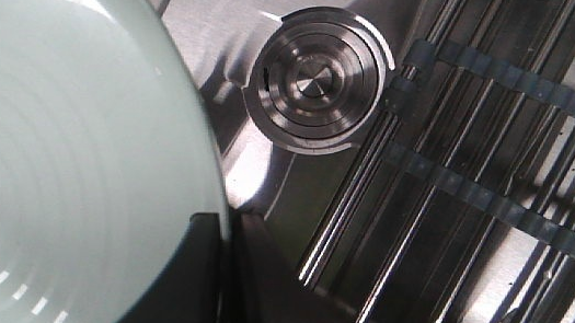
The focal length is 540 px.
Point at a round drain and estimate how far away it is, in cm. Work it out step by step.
Position in the image: (312, 91)
Edges: (283, 147), (351, 12)
Apparent span = sqrt((351 - 283)^2 + (147 - 12)^2) = 151 px
Real span: about 13.2 cm
Depth = focal length * real span / apparent span = 540 * 13.2 / 151 = 47.2 cm
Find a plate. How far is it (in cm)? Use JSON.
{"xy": [47, 157], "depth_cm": 14.8}
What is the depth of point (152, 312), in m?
0.076
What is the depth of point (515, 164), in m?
0.375
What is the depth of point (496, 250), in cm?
38.1
